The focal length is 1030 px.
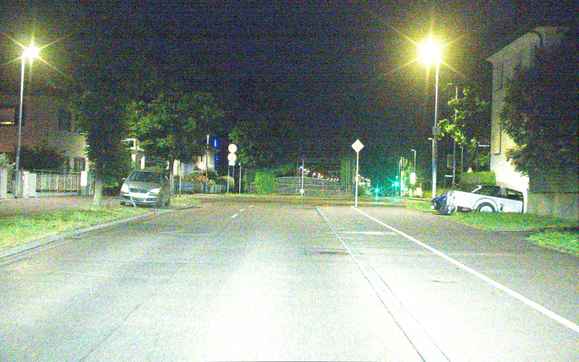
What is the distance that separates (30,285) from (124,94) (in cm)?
1650

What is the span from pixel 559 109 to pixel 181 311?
18816 millimetres

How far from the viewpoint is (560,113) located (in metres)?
27.2

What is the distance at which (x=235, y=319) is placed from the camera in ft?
35.1

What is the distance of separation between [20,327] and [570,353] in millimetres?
5044

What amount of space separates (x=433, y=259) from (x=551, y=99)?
417 inches

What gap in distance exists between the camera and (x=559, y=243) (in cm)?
2074

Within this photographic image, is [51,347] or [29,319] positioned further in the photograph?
[29,319]

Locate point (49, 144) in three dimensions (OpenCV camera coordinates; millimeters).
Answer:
(-14507, -1997, 62892)

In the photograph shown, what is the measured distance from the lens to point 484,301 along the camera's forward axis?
1229 cm

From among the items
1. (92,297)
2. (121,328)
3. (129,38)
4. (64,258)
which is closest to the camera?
(121,328)

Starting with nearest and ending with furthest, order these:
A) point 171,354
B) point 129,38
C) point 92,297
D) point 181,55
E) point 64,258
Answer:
point 171,354, point 92,297, point 64,258, point 129,38, point 181,55

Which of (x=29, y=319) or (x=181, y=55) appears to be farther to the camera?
(x=181, y=55)

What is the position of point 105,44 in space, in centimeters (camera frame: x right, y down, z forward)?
(-569, -413, 3229)

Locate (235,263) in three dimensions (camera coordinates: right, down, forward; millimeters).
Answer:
(-852, 1396, 16791)

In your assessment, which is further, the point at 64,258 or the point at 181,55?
the point at 181,55

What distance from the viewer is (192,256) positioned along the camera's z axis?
701 inches

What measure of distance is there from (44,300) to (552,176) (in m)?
22.1

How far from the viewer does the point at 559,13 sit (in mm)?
38760

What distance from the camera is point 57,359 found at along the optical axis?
828cm

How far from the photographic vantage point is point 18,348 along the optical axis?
28.9 feet

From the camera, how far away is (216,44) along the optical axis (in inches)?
2281

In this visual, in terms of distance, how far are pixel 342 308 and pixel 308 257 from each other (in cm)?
674
